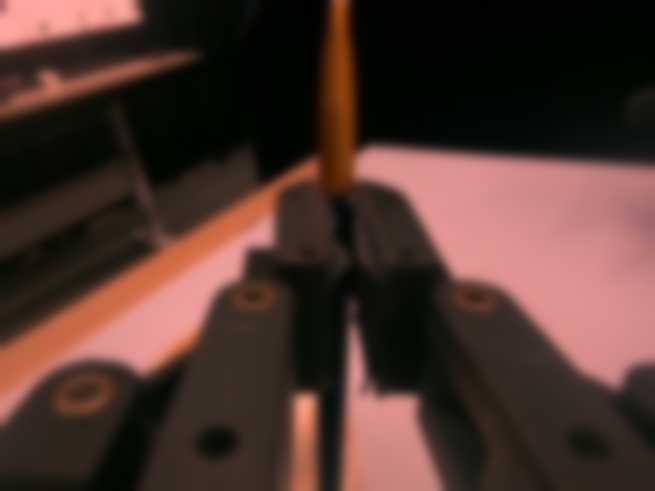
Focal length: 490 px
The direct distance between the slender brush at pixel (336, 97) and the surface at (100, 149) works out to 1971 millimetres.
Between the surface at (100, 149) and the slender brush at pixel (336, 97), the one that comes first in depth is the slender brush at pixel (336, 97).
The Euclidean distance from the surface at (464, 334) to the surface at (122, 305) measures 492 millimetres.
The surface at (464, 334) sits 70 millimetres from the camera.
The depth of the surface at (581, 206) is 531 millimetres.
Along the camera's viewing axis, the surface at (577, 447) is 55 millimetres out.
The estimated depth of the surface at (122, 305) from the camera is 500 millimetres.
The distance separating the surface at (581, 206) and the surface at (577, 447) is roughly 537 millimetres.
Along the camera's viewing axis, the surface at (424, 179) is 644 millimetres out.
